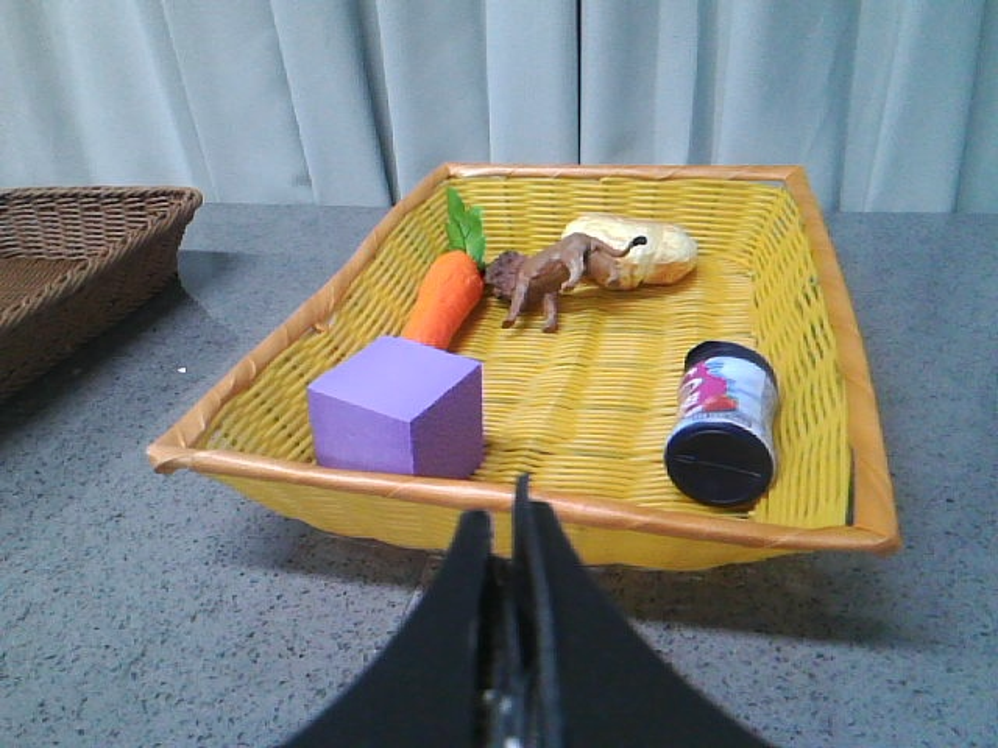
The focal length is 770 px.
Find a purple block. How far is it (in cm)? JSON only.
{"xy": [396, 409], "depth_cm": 33.6}
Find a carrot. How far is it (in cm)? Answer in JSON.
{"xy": [452, 287], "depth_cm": 50.9}
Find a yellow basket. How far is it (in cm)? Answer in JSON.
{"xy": [580, 398], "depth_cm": 44.8}
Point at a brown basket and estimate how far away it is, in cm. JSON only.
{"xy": [60, 232], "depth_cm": 67.7}
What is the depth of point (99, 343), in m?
0.557
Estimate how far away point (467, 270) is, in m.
0.524
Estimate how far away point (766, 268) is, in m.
0.527
